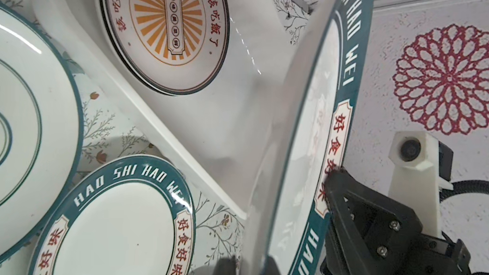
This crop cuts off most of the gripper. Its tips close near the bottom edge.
Relative to my fingertips, how far to the side is the sunburst plate at <164, 7>? [mm]
Answer:
left 95 mm
Am I supposed to move up or down in my camera frame to point at the sunburst plate at <164, 7>?
Answer:
up
how far ahead of the gripper tips is the sunburst plate at <164, 7> along its axis
[mm]
Answer:
285 mm
